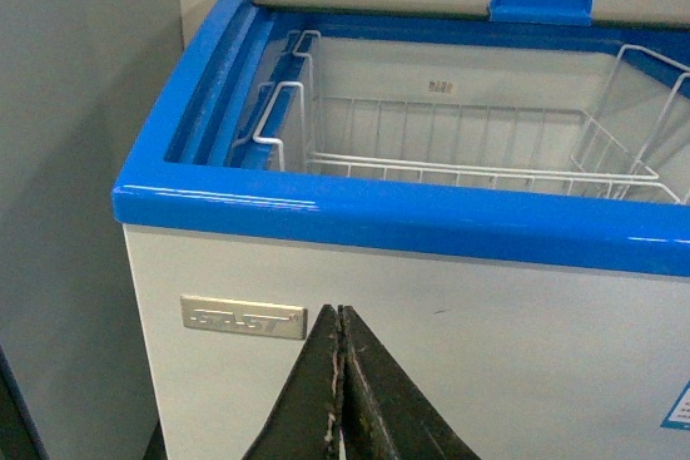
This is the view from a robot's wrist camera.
end effector to the metal nameplate axial (centimeters) ... 14.2
left or right the metal nameplate ... left
